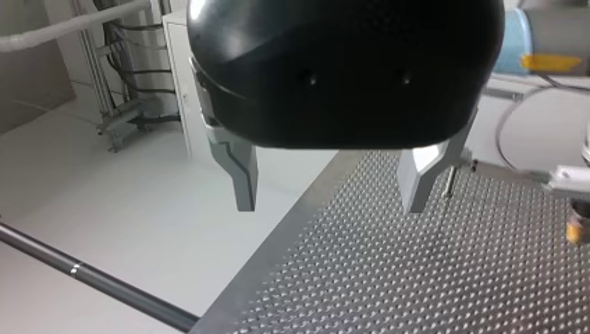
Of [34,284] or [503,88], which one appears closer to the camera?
[503,88]

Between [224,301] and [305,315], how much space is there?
0.12 meters

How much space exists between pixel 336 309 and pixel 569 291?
0.36 m

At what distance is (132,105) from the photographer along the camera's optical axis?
2259mm

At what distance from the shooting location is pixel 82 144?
7.461 ft

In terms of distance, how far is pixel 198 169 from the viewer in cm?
208.3

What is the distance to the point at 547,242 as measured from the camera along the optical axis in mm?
723

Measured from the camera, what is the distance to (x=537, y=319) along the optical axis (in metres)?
0.60

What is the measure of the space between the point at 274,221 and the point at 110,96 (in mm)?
1191

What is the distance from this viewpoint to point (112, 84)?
90.07 inches

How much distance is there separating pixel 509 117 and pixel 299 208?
84.9 cm

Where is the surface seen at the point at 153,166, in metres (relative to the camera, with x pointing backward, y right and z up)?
(-2.097, -0.723, 0.069)

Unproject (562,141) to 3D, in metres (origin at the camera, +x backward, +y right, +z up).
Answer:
(-1.248, 0.774, 0.114)

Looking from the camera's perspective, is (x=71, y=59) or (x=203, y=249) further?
(x=71, y=59)

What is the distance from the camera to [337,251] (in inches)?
27.70

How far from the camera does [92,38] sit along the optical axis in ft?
6.97

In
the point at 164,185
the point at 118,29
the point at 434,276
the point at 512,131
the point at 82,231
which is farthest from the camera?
the point at 118,29

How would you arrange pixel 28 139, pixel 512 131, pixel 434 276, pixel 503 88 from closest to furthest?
pixel 434 276 < pixel 503 88 < pixel 512 131 < pixel 28 139

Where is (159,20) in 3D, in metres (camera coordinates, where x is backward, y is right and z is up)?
(-2.071, -0.685, 0.781)

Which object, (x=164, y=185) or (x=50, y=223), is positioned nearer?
(x=50, y=223)

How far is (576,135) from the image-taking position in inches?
48.10

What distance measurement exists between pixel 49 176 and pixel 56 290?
728mm

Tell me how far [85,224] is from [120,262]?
0.30 m
